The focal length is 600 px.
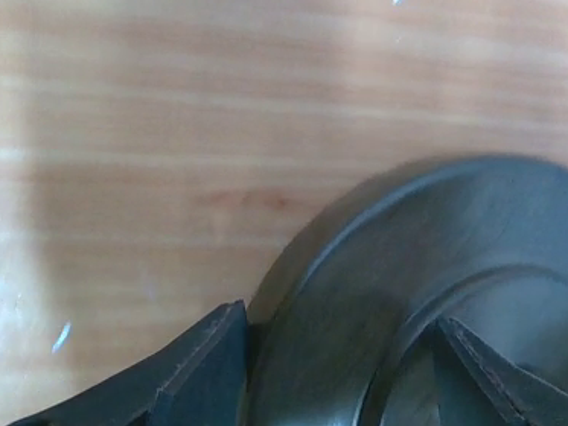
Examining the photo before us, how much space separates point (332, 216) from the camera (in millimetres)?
156

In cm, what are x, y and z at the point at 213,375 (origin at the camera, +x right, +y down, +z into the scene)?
(-1.3, 3.1, 11.4)

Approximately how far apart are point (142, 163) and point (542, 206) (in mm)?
107

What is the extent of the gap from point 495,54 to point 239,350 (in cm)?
11.7

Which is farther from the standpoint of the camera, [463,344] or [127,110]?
[127,110]

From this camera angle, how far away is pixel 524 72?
18.3cm

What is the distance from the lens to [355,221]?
146mm

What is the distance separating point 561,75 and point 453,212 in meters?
0.073

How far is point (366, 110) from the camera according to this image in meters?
0.167

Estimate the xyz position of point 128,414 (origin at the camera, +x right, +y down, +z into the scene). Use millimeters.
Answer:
(-21, 27, 81)

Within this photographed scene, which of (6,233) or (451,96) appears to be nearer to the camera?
(6,233)

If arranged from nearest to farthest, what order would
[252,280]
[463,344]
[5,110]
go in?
[463,344] < [5,110] < [252,280]

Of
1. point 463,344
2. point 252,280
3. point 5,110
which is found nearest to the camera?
point 463,344

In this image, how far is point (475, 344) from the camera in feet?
0.381

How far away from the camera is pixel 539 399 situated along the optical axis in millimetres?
86

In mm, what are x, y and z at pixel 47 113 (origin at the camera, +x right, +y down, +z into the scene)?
(-53, -22, 142)

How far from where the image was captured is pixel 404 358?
147 mm

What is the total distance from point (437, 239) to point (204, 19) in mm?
80

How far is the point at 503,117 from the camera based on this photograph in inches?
7.15

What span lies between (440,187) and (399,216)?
0.014 meters

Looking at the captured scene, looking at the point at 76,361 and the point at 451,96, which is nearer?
the point at 76,361

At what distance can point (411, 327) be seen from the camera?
0.148m

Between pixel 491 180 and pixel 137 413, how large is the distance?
111mm
